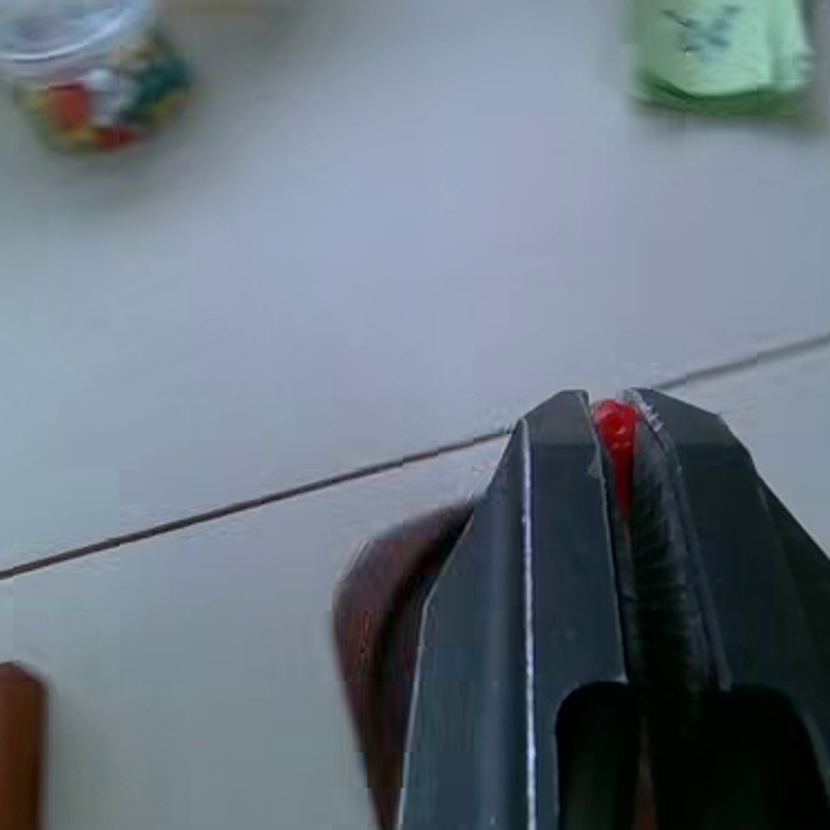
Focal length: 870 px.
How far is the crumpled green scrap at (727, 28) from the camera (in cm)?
28.1
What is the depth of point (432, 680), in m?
0.063
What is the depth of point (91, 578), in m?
0.205
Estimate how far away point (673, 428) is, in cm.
7.9
